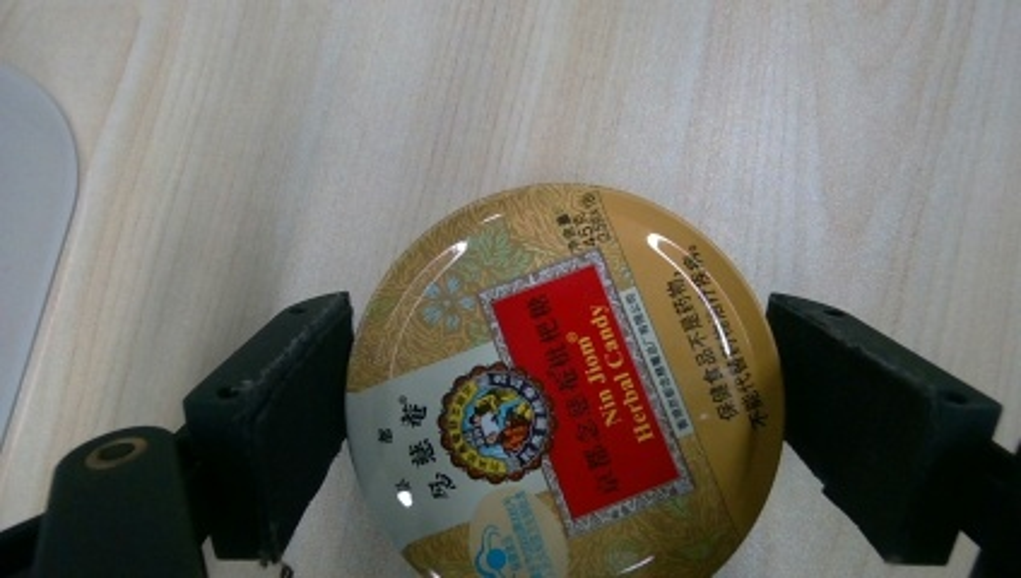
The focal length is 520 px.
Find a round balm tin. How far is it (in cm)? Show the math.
Pixel: (564, 386)
Opposite edges: (347, 381), (781, 381)
Size in the image = 781 - 347 = 434 px
True size: about 6.9 cm
Depth = focal length * true size / size in the image = 520 * 6.9 / 434 = 8.3 cm
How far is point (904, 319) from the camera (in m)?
0.11
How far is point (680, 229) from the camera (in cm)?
8.6
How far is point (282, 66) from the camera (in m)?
0.12
